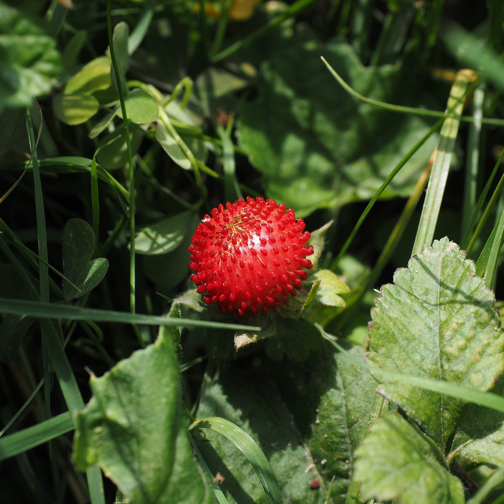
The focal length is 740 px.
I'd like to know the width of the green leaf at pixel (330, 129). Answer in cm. 2.4 cm.
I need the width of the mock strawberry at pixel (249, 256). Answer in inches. 0.5 in.
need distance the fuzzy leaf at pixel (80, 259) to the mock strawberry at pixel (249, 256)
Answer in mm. 18 mm.
